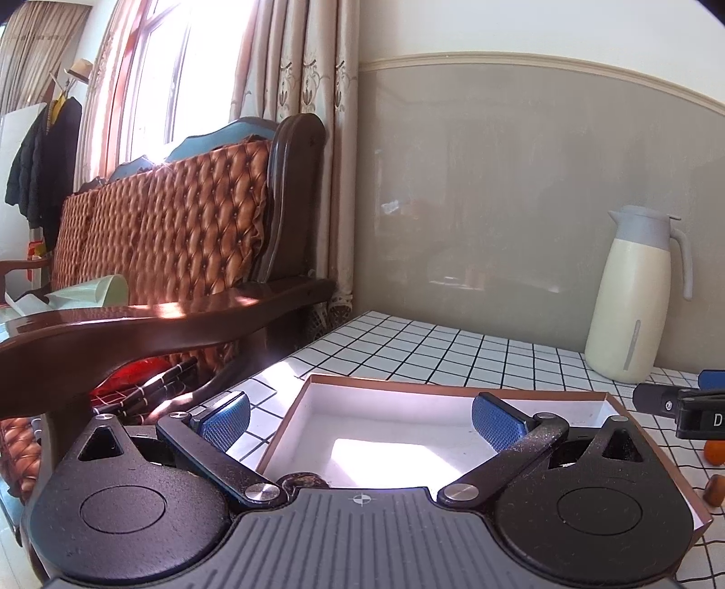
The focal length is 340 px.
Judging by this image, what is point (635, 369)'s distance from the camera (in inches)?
15.22

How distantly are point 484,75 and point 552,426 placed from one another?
2.218 ft

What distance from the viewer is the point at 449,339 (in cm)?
56.9

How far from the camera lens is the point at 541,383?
420 mm

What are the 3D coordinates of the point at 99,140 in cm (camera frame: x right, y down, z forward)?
(-135.0, -88.8, 118.1)

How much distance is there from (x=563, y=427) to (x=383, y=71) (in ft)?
2.46

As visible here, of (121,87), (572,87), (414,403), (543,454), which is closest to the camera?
(543,454)

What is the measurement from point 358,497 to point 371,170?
0.69 metres

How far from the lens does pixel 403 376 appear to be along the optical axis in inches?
17.00

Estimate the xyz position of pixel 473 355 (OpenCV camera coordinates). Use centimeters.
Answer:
(17.3, 6.6, 50.7)

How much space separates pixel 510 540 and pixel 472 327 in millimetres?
625

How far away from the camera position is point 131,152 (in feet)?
4.44

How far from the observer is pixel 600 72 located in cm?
39.5

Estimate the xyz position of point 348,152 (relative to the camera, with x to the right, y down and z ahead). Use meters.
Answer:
(-0.027, -0.326, 0.633)

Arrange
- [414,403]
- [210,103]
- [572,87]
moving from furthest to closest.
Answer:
[210,103], [572,87], [414,403]

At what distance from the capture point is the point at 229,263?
0.58m

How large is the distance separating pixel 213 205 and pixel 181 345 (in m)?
0.37

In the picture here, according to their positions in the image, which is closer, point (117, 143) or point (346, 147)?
point (346, 147)

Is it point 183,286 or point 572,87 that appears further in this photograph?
point 183,286

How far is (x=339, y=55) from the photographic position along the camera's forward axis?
1.864 feet

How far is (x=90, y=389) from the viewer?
255 mm

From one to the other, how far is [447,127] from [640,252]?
16.35 inches
